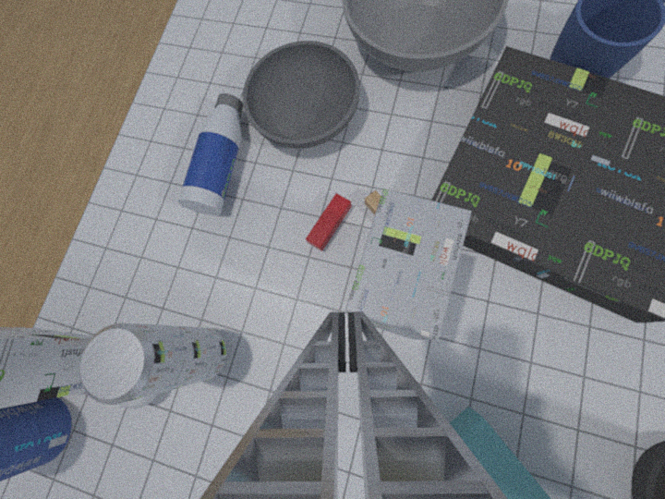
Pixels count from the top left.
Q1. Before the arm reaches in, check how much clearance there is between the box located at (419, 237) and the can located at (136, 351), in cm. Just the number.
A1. 13.4

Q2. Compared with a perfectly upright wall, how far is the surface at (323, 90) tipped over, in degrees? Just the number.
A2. 90

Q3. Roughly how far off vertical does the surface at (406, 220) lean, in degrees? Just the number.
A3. 90

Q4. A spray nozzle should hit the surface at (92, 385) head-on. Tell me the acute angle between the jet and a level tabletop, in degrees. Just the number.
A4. 89

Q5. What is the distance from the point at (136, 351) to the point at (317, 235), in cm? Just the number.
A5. 19.2

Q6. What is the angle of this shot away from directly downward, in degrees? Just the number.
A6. 15

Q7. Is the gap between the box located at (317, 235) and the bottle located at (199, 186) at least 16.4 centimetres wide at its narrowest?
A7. No

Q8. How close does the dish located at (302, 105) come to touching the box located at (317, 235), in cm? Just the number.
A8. 5.6

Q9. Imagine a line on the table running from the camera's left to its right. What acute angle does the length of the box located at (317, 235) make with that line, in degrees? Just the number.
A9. 57

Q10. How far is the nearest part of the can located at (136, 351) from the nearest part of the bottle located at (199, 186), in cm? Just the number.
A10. 12.2

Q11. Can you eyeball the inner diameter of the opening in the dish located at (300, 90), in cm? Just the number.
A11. 12.1

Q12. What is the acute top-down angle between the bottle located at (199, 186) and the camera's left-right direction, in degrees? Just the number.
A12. 79

